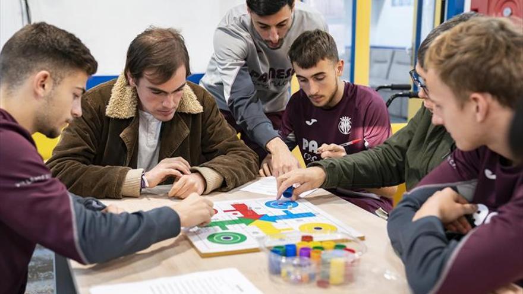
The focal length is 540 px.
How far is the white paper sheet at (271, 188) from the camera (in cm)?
189.1
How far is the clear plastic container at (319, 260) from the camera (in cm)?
109.0
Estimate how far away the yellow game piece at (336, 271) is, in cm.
107.0
